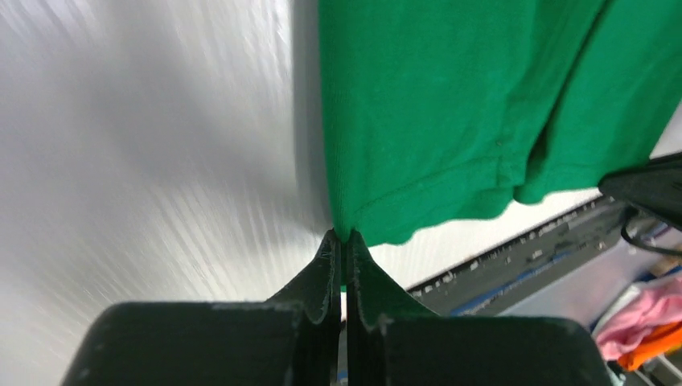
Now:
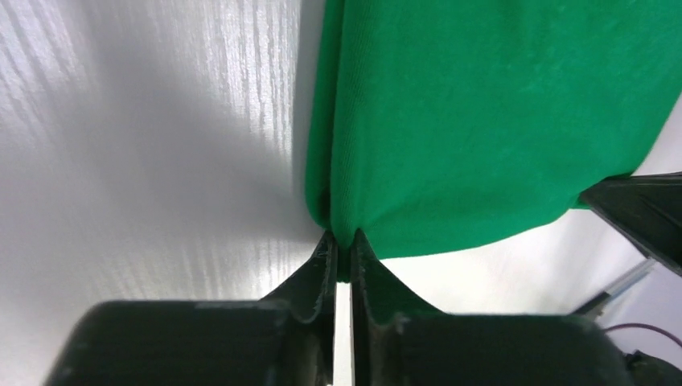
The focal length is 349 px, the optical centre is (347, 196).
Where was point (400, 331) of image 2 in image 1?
on the gripper
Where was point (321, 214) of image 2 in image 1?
moved
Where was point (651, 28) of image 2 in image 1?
out of view
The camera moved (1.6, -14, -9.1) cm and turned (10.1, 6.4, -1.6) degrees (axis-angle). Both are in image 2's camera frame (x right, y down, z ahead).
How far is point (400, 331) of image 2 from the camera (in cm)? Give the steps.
In image 1: it moves with the camera, so can't triangulate
Depth by eye ~ 3.5 cm
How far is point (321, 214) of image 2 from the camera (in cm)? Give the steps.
In image 1: it moved, so can't triangulate
Depth by eye ~ 13.9 cm
